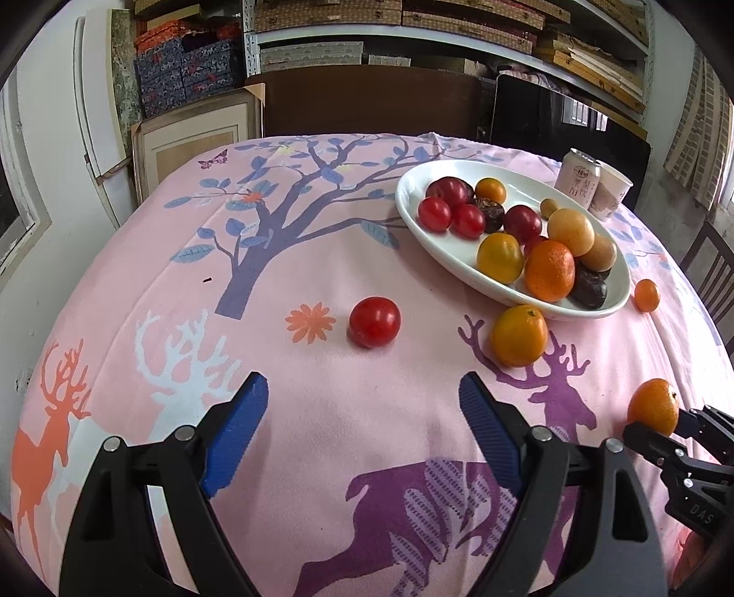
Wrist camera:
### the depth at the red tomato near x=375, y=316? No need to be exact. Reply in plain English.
It's about 6 inches away.

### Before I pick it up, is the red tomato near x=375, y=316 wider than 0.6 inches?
yes

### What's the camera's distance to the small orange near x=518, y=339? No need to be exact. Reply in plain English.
Somewhere near 6 inches.

